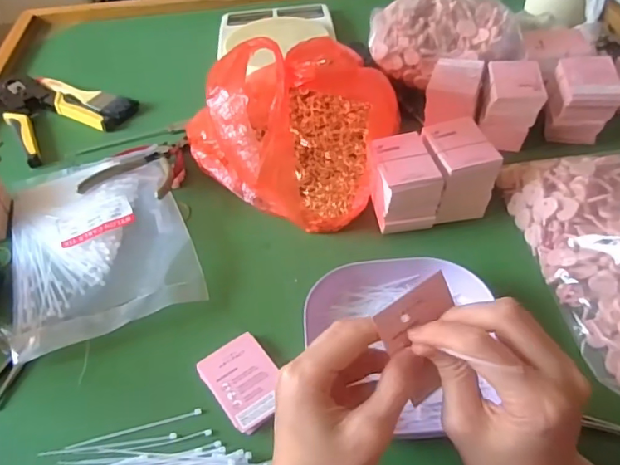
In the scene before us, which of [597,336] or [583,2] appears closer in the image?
[597,336]

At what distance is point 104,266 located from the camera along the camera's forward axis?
464 mm

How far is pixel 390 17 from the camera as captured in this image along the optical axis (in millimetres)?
608

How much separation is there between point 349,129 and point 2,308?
0.385m

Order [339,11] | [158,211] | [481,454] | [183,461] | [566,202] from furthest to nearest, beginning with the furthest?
[339,11] > [158,211] > [566,202] > [183,461] > [481,454]

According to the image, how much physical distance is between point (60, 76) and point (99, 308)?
442 millimetres

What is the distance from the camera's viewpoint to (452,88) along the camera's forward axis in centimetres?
53.2

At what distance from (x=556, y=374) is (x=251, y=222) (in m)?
0.324

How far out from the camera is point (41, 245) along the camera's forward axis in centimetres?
48.4

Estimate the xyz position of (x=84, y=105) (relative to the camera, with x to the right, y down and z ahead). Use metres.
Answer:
(-0.282, -0.159, 0.642)

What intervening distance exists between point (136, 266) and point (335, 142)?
0.826 ft

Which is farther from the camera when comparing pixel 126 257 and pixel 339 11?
pixel 339 11

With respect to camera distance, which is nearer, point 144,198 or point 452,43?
point 144,198

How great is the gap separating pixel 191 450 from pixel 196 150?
31.1 centimetres

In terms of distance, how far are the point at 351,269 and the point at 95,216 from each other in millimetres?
252

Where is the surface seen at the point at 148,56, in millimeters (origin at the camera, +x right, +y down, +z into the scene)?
(-241, -261, 767)

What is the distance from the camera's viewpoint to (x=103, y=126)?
62.2 cm

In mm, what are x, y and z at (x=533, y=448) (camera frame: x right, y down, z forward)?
(101, 98, 242)

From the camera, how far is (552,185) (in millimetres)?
471

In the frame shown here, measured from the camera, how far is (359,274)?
1.424 ft

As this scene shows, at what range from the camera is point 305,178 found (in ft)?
1.771

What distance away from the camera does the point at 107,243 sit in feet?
1.563

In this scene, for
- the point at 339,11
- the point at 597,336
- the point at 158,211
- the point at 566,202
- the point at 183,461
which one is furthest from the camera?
the point at 339,11
